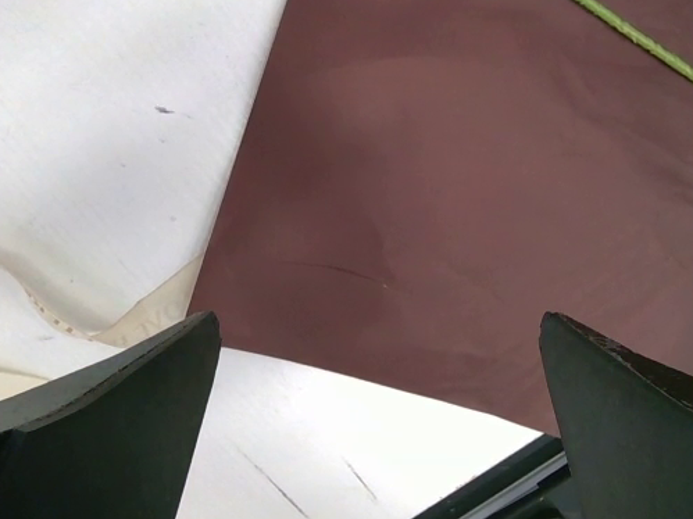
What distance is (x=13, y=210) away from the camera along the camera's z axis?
0.844ft

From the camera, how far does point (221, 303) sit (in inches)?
10.98

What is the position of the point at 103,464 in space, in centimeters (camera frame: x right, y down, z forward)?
(-4.0, 3.3, 9.1)

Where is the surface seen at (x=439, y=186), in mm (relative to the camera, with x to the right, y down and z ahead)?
(47, -37, 272)

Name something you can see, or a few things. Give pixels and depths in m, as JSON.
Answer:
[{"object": "cream ribbon", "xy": [145, 310], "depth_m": 0.276}]

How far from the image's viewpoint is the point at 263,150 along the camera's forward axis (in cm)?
25.9

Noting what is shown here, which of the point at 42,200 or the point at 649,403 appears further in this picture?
the point at 42,200

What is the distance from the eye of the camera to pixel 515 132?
26.7 cm

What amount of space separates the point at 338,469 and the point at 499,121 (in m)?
0.213

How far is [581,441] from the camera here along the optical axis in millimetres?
115

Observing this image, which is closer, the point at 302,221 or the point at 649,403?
the point at 649,403

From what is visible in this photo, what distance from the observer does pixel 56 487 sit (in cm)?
7.9

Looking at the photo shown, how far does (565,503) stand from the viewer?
0.335 metres

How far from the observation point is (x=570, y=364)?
12.2 cm

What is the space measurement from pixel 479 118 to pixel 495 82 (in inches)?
0.72

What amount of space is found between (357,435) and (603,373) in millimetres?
226

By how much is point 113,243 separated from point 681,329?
31.7cm

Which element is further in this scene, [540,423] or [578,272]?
[540,423]
